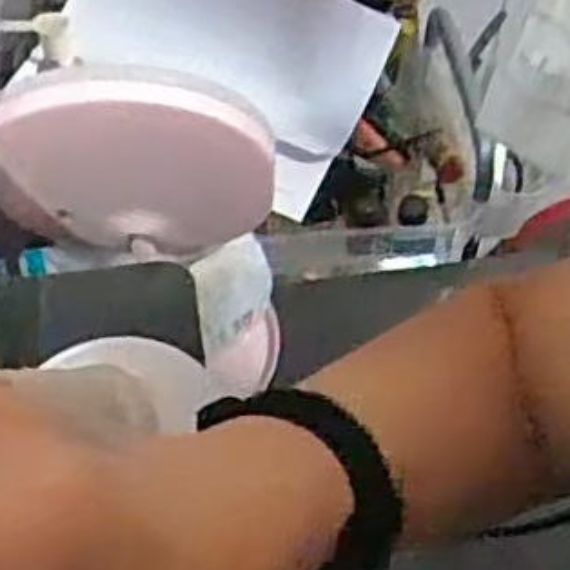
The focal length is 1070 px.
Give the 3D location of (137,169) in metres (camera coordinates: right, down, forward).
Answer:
(-0.078, -0.061, 0.569)

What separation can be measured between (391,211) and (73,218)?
0.24 metres

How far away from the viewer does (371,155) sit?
78.6 cm

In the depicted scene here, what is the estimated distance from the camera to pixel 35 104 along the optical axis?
1.693ft

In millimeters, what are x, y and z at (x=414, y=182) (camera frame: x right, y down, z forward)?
(95, -75, 779)

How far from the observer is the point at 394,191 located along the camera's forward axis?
77.0 cm

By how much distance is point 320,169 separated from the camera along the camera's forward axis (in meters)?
0.68

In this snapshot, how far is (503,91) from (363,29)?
172mm

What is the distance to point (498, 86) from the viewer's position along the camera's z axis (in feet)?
1.89

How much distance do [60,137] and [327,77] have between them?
230 millimetres

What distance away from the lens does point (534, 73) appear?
0.54 m

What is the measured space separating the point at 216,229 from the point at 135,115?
0.13m

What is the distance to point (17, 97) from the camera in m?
0.52

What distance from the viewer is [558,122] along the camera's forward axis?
0.56 m

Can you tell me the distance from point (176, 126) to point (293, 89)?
0.19m

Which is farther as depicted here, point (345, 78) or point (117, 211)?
point (345, 78)

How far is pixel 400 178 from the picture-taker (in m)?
0.78

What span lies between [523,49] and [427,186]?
244 millimetres

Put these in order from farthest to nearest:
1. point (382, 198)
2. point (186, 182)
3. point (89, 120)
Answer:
point (382, 198) → point (186, 182) → point (89, 120)

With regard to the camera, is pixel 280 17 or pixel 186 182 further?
pixel 280 17

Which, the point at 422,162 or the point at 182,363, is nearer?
the point at 182,363

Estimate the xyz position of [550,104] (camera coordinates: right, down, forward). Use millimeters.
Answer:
(138, -94, 551)

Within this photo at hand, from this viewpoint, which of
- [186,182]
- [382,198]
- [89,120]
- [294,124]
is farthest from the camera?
[382,198]
